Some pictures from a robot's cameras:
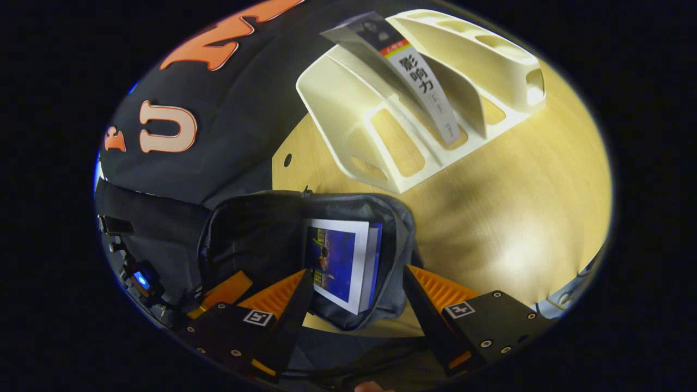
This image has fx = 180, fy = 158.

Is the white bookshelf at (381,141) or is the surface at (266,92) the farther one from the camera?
That's the surface at (266,92).
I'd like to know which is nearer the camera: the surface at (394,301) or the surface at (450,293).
The surface at (450,293) sits closer.
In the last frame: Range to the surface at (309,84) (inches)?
Estimated at 8.9 in.
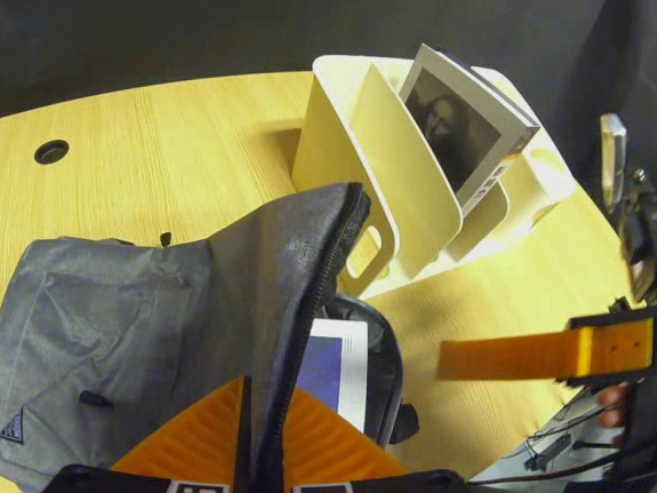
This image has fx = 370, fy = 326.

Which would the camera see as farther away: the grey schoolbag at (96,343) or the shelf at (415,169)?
Looks like the shelf.
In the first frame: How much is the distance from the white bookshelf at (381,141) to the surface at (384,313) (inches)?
They're about 13.3 in apart.
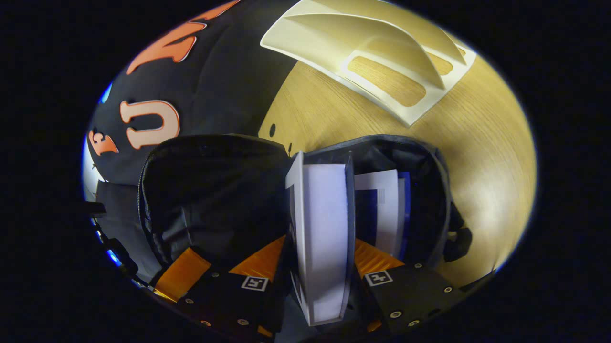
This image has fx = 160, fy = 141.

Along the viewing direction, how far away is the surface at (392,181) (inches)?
5.3 in.
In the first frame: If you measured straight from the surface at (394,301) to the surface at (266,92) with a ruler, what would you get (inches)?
The distance is about 26.0 in.
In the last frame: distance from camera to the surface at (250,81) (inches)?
Maybe 16.1 in.
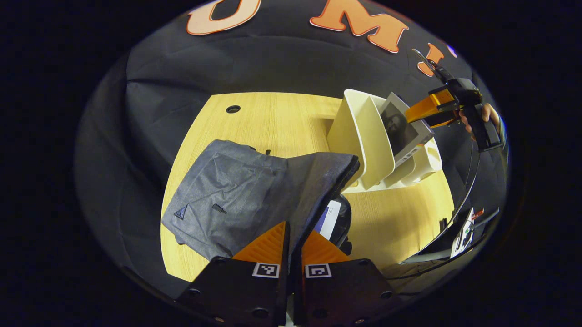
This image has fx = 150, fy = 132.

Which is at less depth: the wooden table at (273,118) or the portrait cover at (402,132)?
The portrait cover is closer.
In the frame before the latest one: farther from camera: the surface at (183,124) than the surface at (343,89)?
yep
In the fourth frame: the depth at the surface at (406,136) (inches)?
Estimated at 10.4 in.
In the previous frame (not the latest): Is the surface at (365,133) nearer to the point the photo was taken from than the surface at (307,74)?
yep
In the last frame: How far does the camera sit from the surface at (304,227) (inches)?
Approximately 4.1 in.
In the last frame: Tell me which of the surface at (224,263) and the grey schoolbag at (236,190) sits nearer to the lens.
The surface at (224,263), it seems.
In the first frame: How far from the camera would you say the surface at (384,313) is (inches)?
Approximately 8.7 in.
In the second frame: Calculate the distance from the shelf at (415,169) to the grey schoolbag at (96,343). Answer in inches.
Just about 15.4 in.
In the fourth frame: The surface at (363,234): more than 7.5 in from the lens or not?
yep
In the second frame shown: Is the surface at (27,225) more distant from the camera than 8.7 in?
yep
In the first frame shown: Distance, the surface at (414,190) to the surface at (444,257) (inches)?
That's roughly 4.7 in.
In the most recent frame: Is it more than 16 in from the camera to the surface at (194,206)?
nope
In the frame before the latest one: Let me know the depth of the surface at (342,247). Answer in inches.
3.6 in or so.
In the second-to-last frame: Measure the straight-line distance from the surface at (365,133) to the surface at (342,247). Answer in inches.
Looks like 7.3 in.
